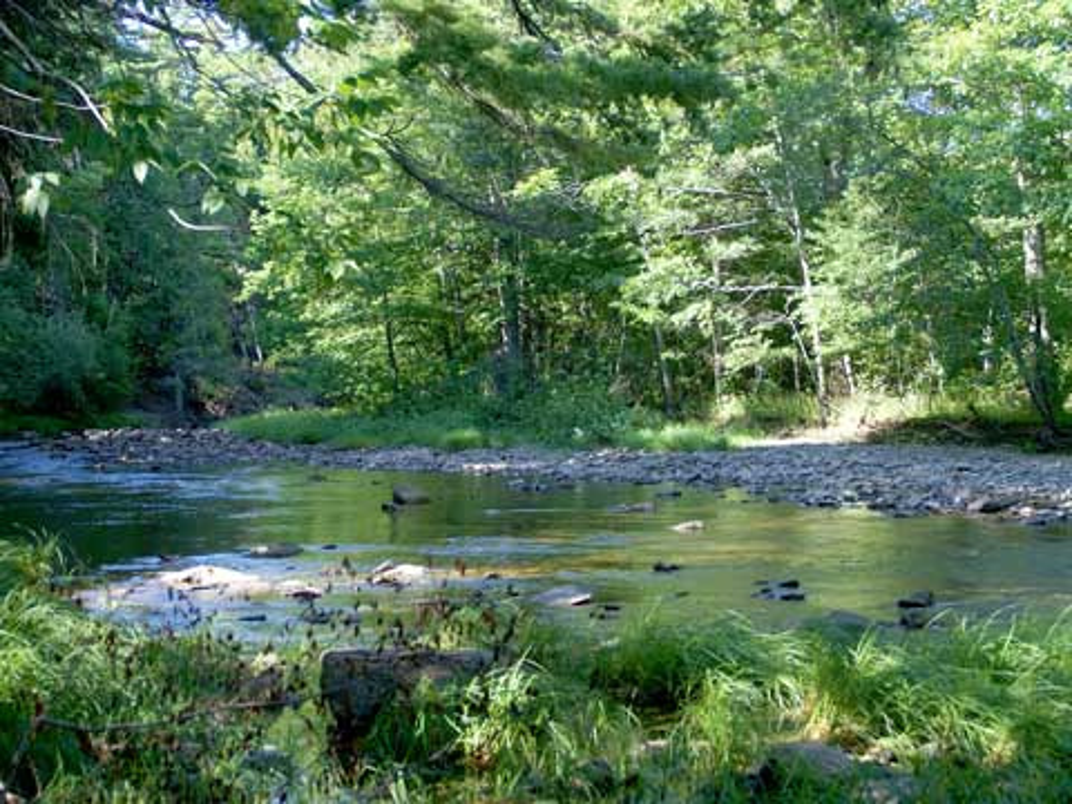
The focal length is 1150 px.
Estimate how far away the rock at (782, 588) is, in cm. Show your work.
Opposite edges: (753, 593), (805, 593)
Physical span ≈ 34.2 cm
Span in the image = 805 - 753 = 52 px
Depth = focal length × physical span / span in the image = 1150 × 34.2 / 52 = 756.3 cm
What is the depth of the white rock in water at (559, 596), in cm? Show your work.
Opposite edges: (533, 596), (594, 596)
Physical span ≈ 38.2 cm
Span in the image = 594 - 533 = 61 px
Depth = focal length × physical span / span in the image = 1150 × 38.2 / 61 = 720.2 cm
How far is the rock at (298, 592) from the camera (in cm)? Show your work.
Opposite edges: (278, 585), (322, 596)
Physical span ≈ 30.3 cm
Span in the image = √((322 - 278)² + (596 - 585)²) = 45 px
Depth = focal length × physical span / span in the image = 1150 × 30.3 / 45 = 774.3 cm
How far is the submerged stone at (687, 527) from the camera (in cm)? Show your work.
Opposite edges: (670, 529), (704, 523)
Physical span ≈ 34.0 cm
Span in the image = √((704 - 670)² + (529 - 523)²) = 35 px
Depth = focal length × physical span / span in the image = 1150 × 34.0 / 35 = 1117.1 cm
